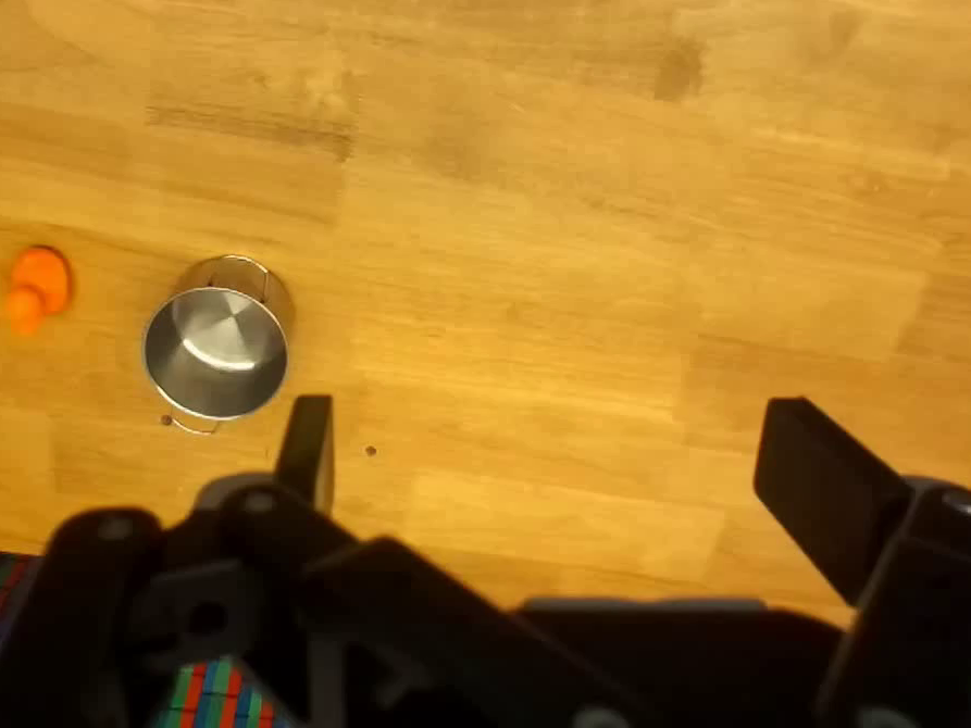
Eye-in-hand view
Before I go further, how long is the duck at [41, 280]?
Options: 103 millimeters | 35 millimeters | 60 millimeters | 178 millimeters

60 millimeters

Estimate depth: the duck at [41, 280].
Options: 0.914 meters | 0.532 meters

0.532 meters

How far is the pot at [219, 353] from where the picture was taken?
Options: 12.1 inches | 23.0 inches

23.0 inches

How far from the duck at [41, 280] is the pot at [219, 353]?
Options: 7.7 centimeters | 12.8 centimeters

12.8 centimeters

